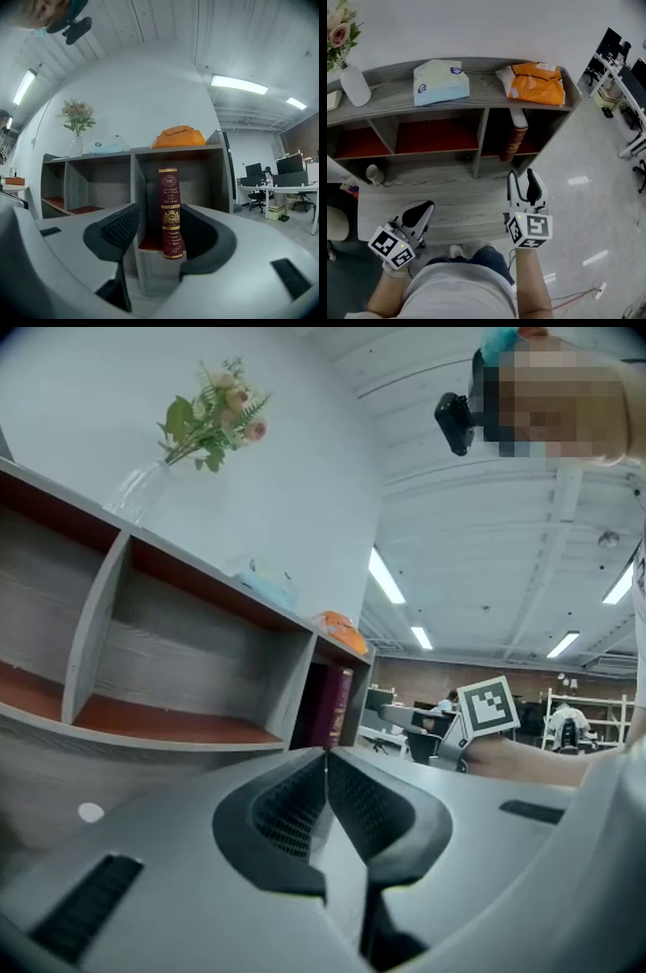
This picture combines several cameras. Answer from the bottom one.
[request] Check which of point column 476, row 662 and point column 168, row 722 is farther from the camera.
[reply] point column 476, row 662
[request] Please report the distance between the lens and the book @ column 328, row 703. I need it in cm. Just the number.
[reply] 39.2
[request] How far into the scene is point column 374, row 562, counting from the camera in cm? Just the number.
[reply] 187.3
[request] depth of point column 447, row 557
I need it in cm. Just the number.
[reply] 201.2
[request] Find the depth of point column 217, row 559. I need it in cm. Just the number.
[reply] 33.5
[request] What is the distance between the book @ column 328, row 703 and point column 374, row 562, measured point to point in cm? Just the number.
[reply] 187.5
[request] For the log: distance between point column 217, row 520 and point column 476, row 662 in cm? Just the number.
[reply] 597.5
